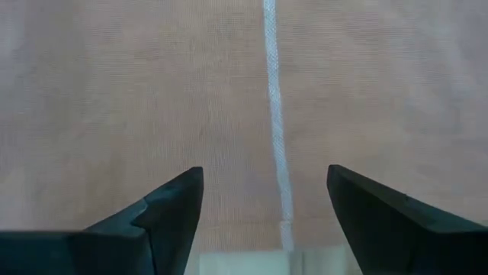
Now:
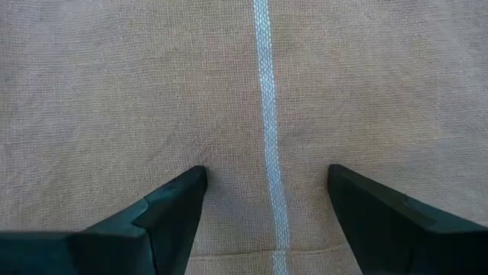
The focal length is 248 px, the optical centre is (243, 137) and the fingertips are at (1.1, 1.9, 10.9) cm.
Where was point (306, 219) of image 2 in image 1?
[309, 196]
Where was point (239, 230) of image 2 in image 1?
[248, 205]
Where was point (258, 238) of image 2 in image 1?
[266, 211]
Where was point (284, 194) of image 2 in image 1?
[290, 177]
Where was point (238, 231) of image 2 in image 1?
[247, 205]
